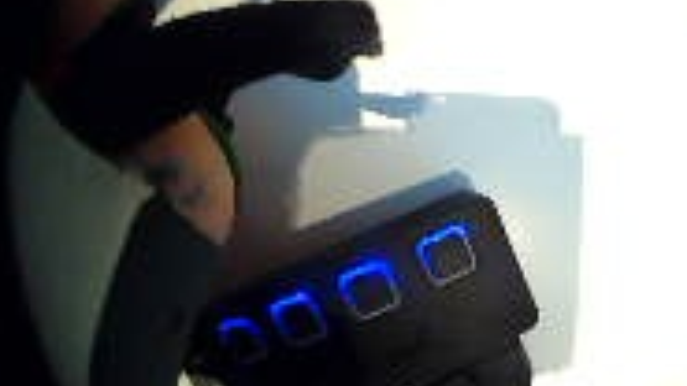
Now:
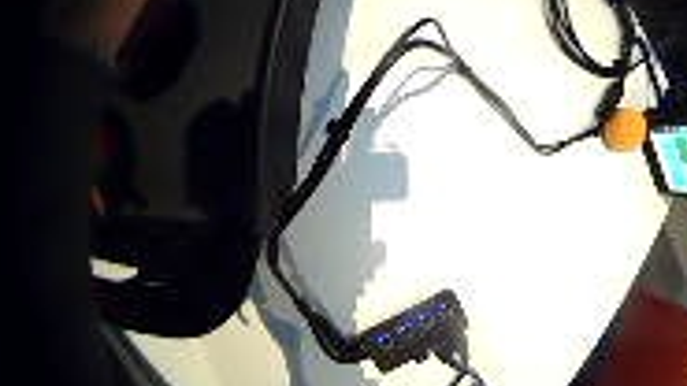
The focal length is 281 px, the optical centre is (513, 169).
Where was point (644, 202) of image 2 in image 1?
out of view
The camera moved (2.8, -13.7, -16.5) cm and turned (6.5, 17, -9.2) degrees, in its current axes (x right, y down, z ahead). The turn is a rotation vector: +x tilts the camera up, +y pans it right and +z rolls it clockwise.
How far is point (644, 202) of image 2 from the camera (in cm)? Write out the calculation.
Match in image 1: out of view, so can't triangulate
Depth by eye ≈ 40.3 cm
